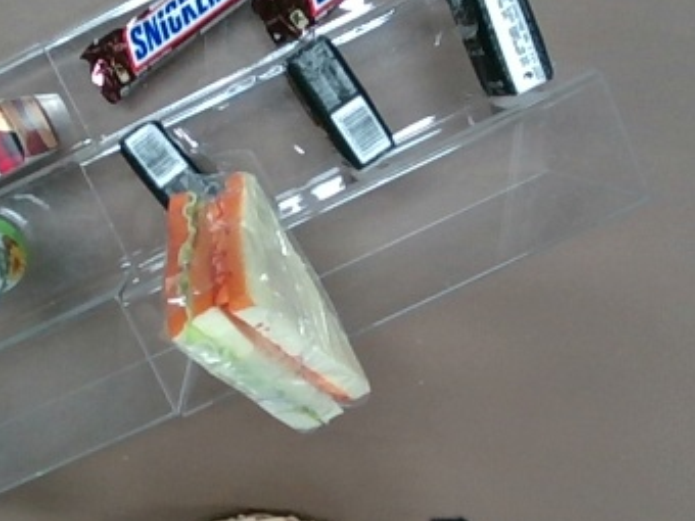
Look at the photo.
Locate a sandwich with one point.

<256, 301>

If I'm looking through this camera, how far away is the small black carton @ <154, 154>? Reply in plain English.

The estimated depth of the small black carton @ <154, 154> from the camera is 422 millimetres.

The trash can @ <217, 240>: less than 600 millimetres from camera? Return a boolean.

I don't see the trash can anywhere in the frame.

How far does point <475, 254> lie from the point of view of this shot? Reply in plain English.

From the lens, point <475, 254> is about 601 millimetres away.

